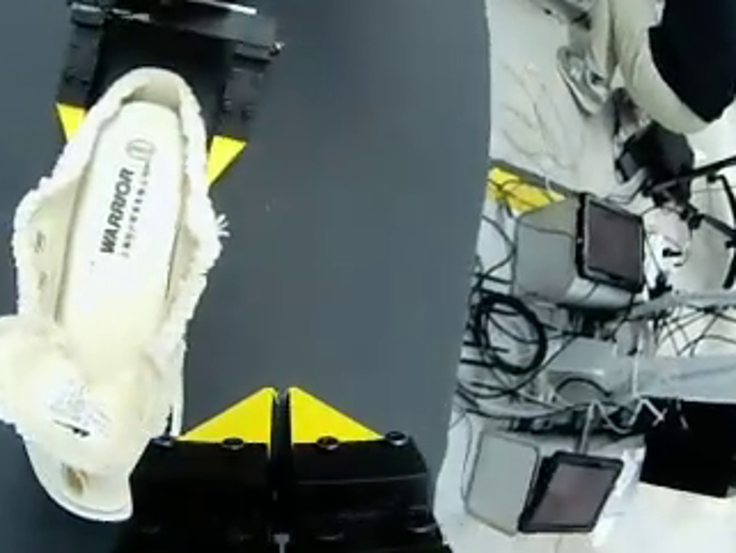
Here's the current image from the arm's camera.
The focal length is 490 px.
Which object has the greater depth, the spot at pixel (556, 58) or the spot at pixel (253, 377)?
(A) the spot at pixel (556, 58)
(B) the spot at pixel (253, 377)
Answer:
A
Which object has the greater depth, the spot at pixel (643, 30) or the spot at pixel (42, 517)?
(A) the spot at pixel (42, 517)
(B) the spot at pixel (643, 30)
Answer:
B
Which object has the greater depth, the spot at pixel (143, 60) or the spot at pixel (450, 10)?
(A) the spot at pixel (143, 60)
(B) the spot at pixel (450, 10)
Answer:
B
